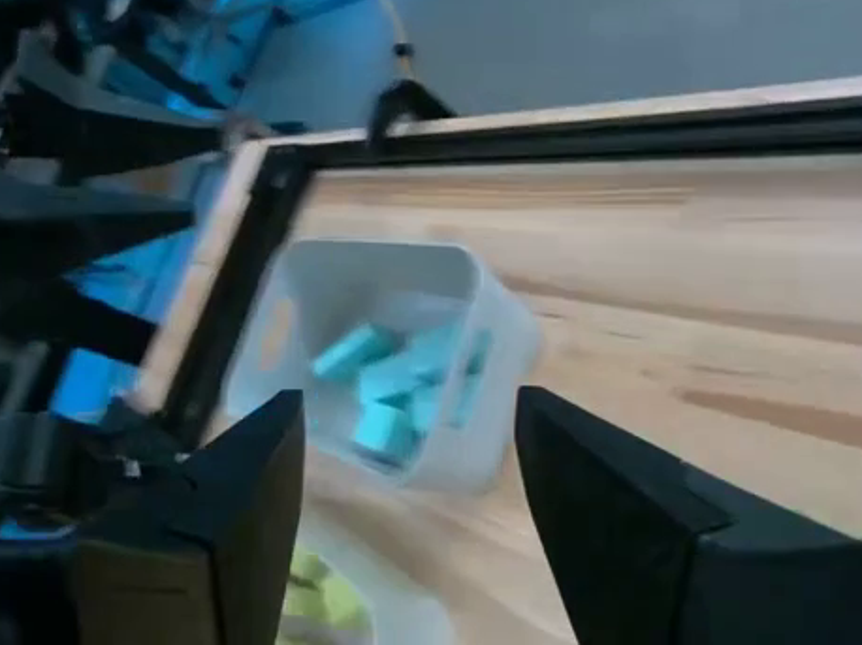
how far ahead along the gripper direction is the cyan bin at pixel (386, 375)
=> 29.7cm.
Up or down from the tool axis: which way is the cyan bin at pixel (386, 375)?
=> Down.
